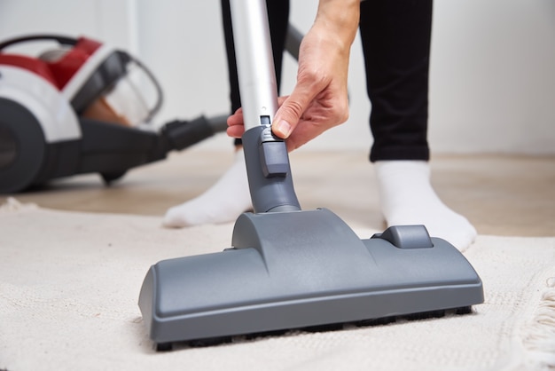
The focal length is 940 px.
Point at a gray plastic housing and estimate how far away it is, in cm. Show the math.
Pixel: (304, 278)
Endpoints: (142, 294), (469, 264)
Span in the image = sqrt((469 - 142)^2 + (294 - 264)^2) = 328 px
Real span: about 25.5 cm
Depth = focal length * real span / span in the image = 940 * 25.5 / 328 = 73.1 cm
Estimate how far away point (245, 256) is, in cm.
74.0
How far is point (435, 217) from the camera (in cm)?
107.7
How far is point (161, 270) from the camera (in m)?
0.730
